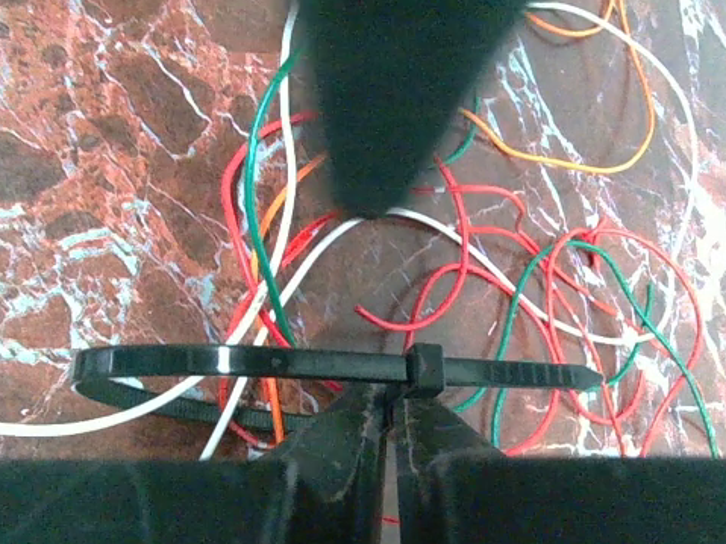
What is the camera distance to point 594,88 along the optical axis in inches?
9.76

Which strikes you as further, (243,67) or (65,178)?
(243,67)

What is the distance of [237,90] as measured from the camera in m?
0.159

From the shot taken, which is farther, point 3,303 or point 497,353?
point 497,353

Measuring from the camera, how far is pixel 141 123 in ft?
0.472

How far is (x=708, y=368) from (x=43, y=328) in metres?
0.255

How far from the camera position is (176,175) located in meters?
0.146

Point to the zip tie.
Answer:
(284, 364)

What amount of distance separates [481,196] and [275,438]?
0.347ft

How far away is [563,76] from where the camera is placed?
0.238m

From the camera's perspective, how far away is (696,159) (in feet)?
0.929

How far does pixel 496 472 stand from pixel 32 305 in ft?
0.386

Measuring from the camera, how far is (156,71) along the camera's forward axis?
149 millimetres

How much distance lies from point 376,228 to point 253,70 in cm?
5.4

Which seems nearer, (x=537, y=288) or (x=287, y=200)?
(x=287, y=200)

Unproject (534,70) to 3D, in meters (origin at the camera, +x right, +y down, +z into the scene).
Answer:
(0.066, -0.078, 0.229)

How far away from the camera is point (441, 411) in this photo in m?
0.102

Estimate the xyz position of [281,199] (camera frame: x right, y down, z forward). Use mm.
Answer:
(-21, -19, 159)
